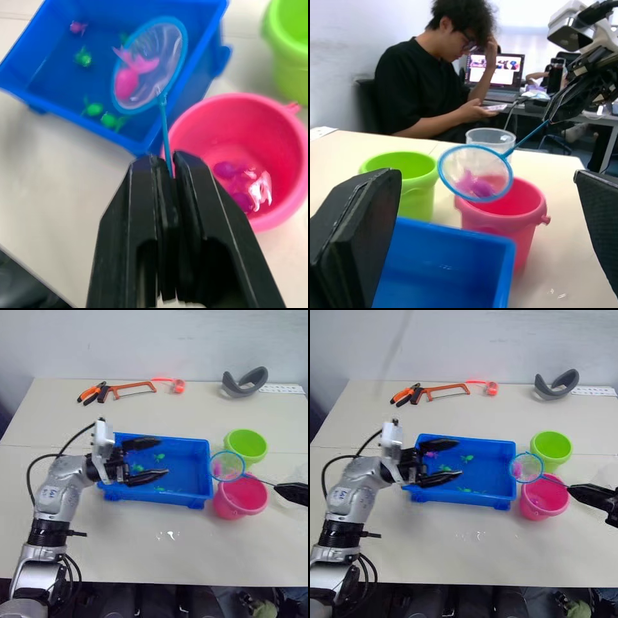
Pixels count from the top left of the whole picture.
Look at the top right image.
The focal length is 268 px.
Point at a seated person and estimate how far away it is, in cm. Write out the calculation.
Pixel: (430, 85)
Edges: (375, 70), (493, 71)
Size in pixels = sqrt((493 - 375)^2 + (71 - 70)^2) = 118 px
Physical size ≈ 46.1 cm
Depth = focal length * physical size / size in pixels = 268 * 46.1 / 118 = 104.7 cm
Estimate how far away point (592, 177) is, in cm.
9.0
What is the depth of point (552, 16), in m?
0.325
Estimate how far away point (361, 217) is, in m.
0.064
